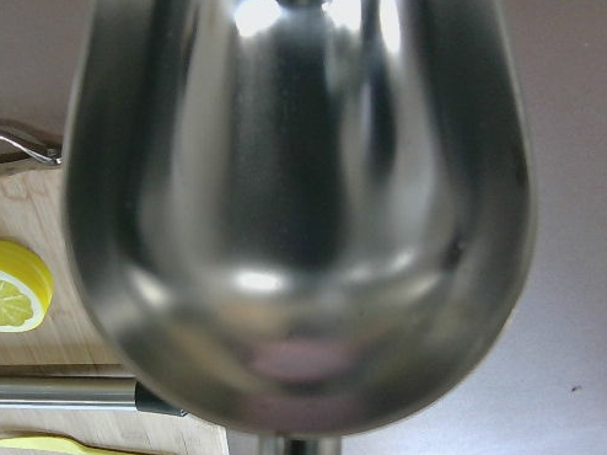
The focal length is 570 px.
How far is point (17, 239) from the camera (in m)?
0.345
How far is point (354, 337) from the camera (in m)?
0.112
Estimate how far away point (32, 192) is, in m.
0.321
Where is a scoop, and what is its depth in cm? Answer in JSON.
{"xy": [299, 204], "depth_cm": 11.6}
